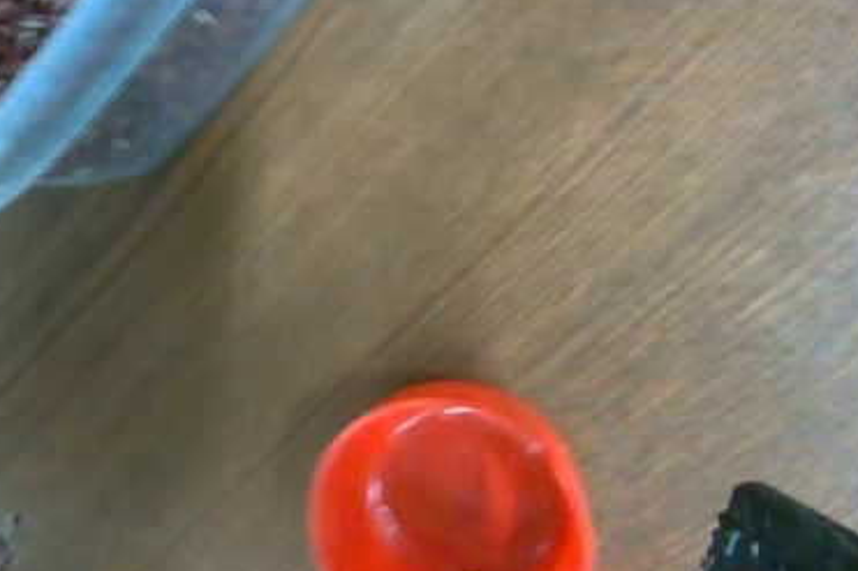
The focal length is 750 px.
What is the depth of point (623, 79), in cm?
17.2
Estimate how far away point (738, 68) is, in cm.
16.2
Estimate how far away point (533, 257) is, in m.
0.178
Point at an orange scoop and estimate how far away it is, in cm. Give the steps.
Position in the image: (449, 518)
Edges: (308, 518), (588, 518)
Apparent size = 588 - 308 = 280 px
Actual size: about 6.3 cm
Distance = focal length * actual size / apparent size = 750 * 6.3 / 280 = 16.9 cm
